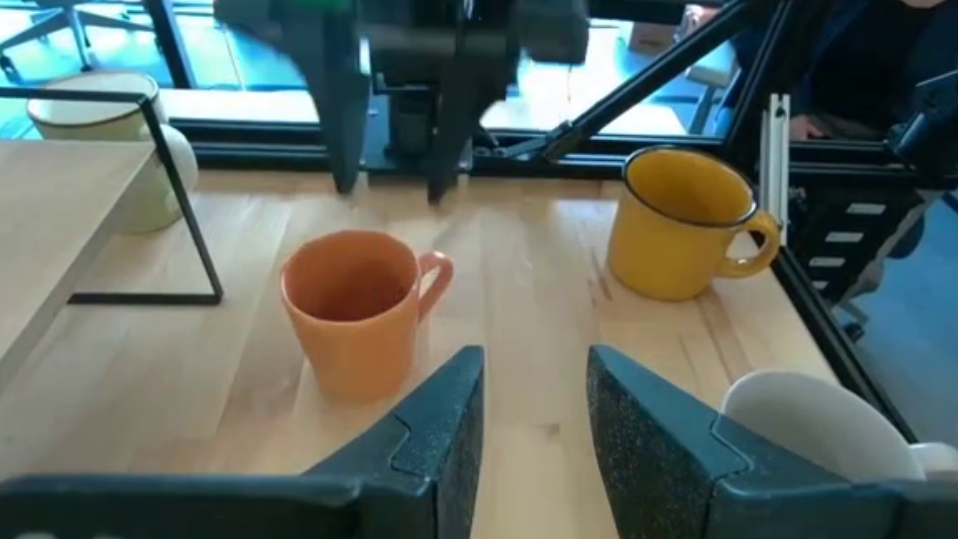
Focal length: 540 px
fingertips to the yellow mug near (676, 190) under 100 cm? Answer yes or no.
Yes.

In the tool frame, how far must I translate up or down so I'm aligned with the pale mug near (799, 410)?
13.3 cm down.

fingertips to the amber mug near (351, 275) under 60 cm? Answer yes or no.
Yes.

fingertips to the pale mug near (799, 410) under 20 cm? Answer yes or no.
No.

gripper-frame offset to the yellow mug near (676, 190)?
16.5 cm to the right, 4.3 cm down and 39.2 cm forward.

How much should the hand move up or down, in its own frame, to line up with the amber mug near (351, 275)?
7.8 cm down.

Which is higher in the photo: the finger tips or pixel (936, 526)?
The finger tips.

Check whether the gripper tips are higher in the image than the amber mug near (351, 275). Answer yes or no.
No.

